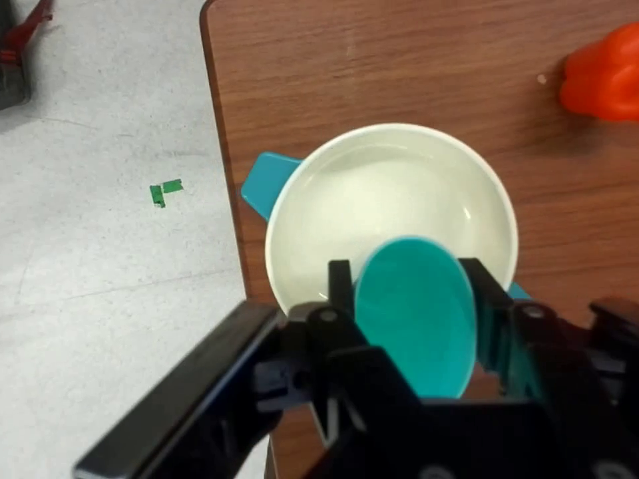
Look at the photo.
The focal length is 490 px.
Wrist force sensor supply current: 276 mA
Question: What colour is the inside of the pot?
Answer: The inside of the pot is cream white.

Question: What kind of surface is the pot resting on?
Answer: A brown wood-grain tabletop

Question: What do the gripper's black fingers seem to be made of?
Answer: They seem to be made of plastic.

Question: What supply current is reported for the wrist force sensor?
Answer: The reported supply current is 276 mA.

Question: When you look at this photo, can you tell me which of the two, the cup @ (419,316) or the point at (503,215), is positioned farther away from the camera that took it? Tell me briefly.
Answer: My answer is the point at (503,215).

